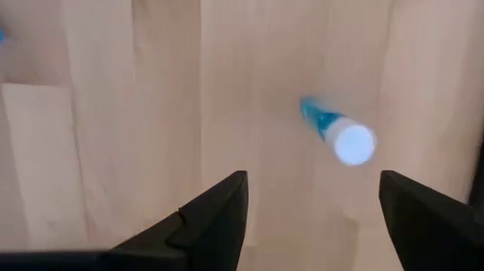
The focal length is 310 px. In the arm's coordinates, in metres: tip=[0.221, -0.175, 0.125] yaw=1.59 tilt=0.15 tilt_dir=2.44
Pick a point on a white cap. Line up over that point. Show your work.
White cap: at (345, 138)
Where the gripper would land: (285, 111)
Gap right in the picture ≈ 0.023 m
Gap up in the picture ≈ 0.002 m
Picture right, in the arm's axes = (cos(yaw), sin(yaw)) = (cos(1.59), sin(1.59)) = (-0.019, 1.000)
Picture up, in the arm's axes = (-sin(yaw), cos(yaw)) = (-1.000, -0.019)
Move = gap right * picture right + gap up * picture up = 0.023 * (-0.019, 1.000) + 0.002 * (-1.000, -0.019) = (-0.002, 0.023) m
New position = tip + move = (0.221, -0.175) + (-0.002, 0.023) = (0.219, -0.152) m
Distance to move = sqrt((-0.002)^2 + 0.023^2) = 0.023 m
Already lined up (within 0.02 m)? 0.023 >= 0.02, so no
